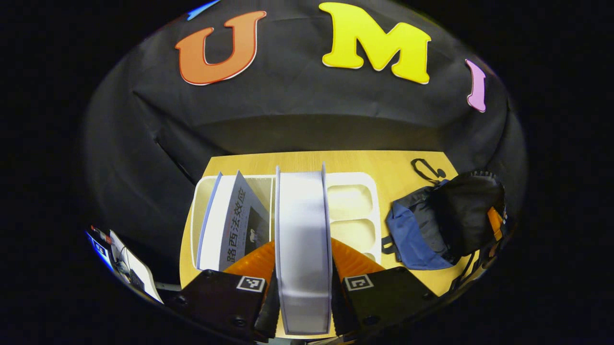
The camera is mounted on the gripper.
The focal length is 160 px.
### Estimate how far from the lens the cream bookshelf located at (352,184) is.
9.8 inches

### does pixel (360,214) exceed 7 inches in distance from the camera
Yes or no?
yes

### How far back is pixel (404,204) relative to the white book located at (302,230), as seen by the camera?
9.7 inches

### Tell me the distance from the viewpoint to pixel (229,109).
14.4 inches

